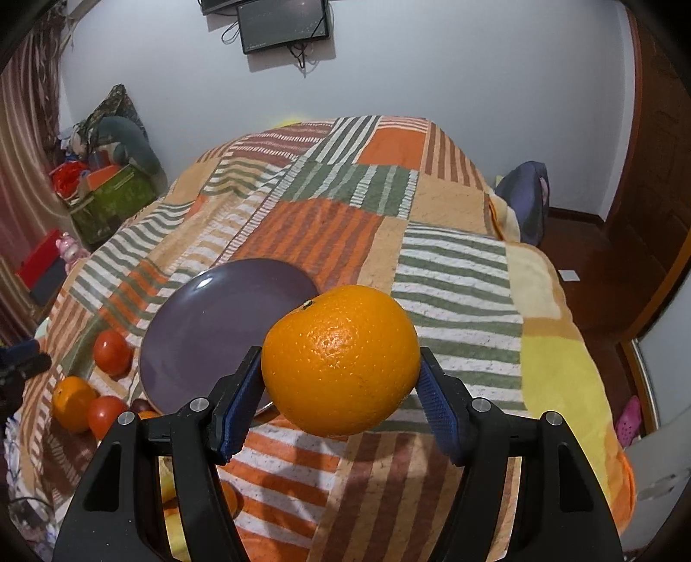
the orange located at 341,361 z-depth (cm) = 8.6
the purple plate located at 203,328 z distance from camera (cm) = 24.4
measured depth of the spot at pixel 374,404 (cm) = 8.5
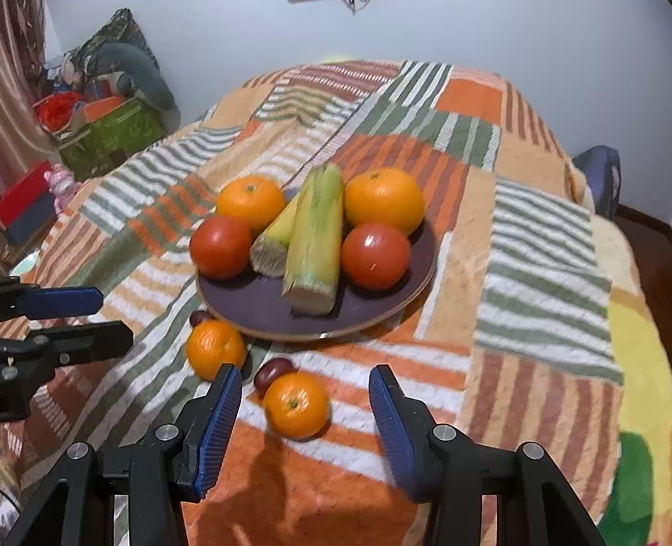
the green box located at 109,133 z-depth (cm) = 107.0
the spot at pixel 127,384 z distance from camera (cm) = 17.0
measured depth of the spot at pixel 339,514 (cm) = 11.6
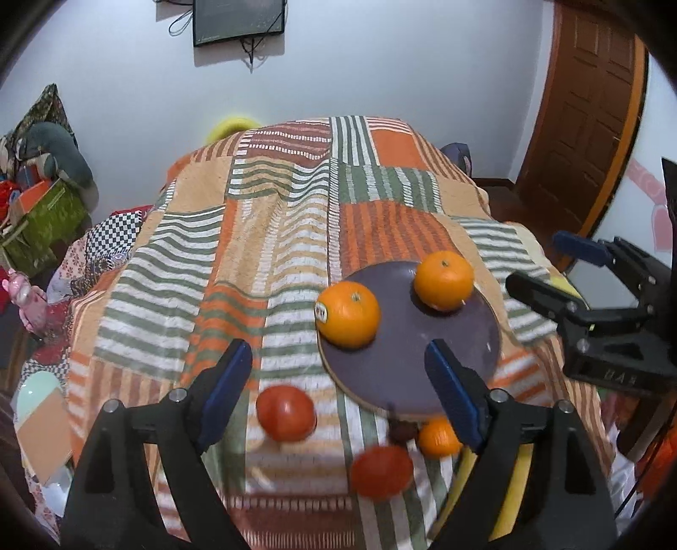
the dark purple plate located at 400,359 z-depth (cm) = 24.0
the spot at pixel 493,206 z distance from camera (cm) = 162.7
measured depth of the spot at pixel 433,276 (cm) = 25.5
